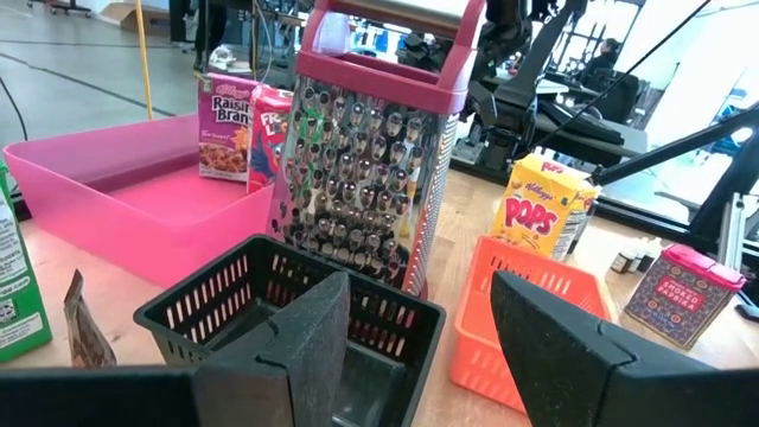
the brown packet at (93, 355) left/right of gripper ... left
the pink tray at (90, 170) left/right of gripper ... left
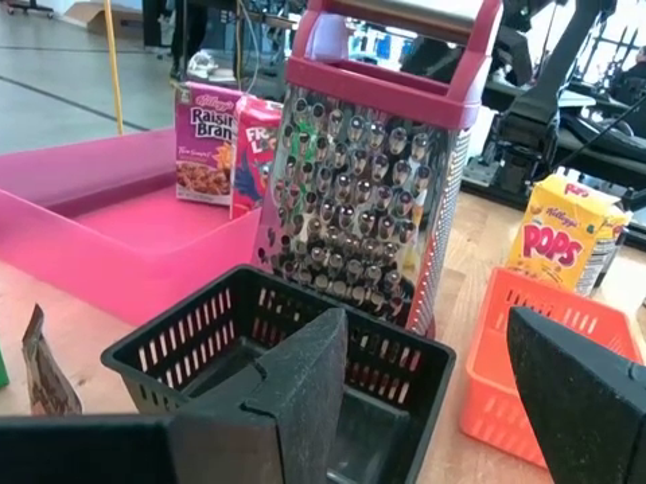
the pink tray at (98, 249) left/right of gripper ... left
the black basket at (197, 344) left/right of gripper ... left
